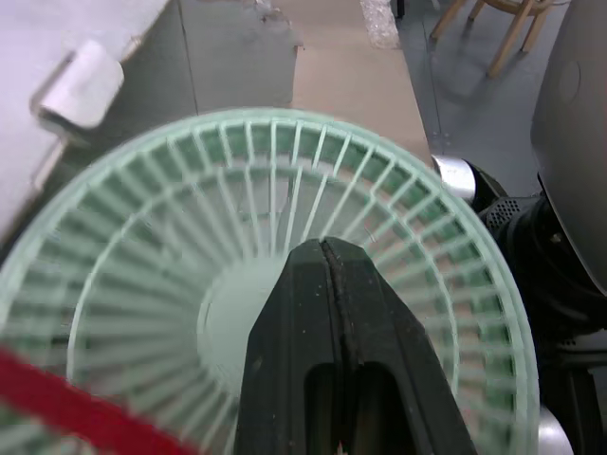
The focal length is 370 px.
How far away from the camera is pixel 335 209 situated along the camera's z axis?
118 mm

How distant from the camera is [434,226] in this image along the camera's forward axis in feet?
0.375

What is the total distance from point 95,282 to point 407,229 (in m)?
0.090

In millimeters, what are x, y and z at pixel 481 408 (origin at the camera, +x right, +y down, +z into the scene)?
(45, 46, 94)

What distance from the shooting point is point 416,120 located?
232 millimetres

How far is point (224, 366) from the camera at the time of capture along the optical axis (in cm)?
9.8

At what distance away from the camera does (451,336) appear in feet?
0.335

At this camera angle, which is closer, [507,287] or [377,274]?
[377,274]

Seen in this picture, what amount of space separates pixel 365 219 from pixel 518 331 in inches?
2.06

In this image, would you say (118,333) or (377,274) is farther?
(118,333)

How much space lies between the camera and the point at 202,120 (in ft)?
0.369

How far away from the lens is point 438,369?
6.0cm

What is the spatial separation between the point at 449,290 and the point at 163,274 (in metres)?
0.083

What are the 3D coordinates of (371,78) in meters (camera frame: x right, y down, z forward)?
(0.046, -0.100, 0.250)

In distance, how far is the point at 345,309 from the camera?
6.4 cm

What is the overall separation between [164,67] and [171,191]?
161mm

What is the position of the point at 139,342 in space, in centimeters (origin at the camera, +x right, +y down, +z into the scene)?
(-4.3, 3.0, 9.7)

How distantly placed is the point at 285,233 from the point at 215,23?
217 millimetres

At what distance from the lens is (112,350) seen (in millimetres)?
93

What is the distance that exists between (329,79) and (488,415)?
212 millimetres
